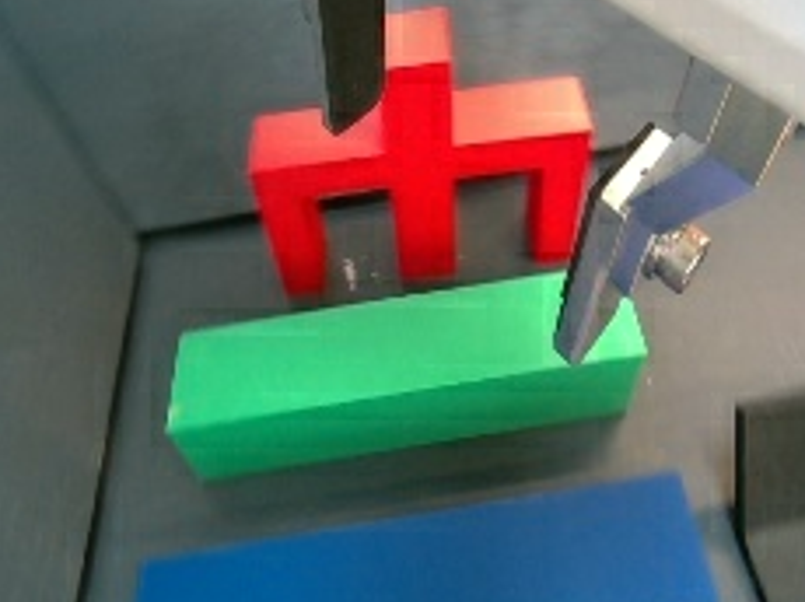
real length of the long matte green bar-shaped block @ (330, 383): 19.8cm.
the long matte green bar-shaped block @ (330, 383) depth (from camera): 22.8cm.
